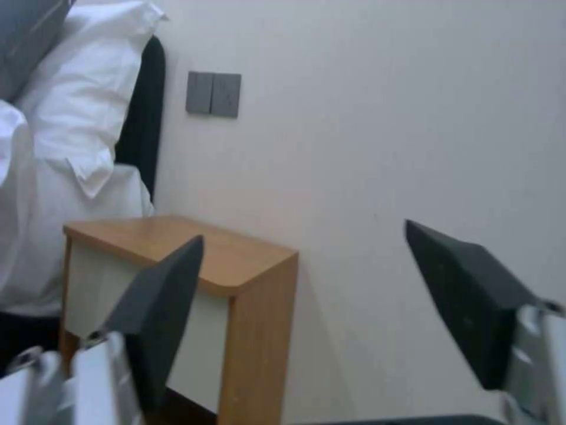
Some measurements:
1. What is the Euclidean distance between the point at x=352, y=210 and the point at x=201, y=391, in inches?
17.3
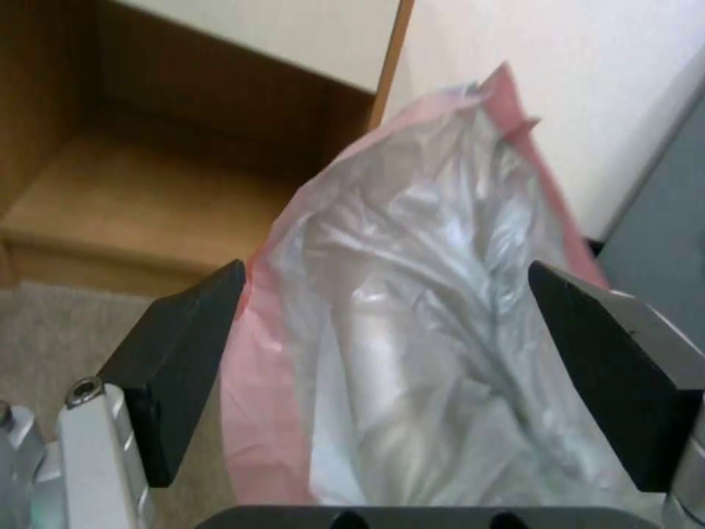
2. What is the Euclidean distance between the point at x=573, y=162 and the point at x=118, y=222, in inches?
36.9
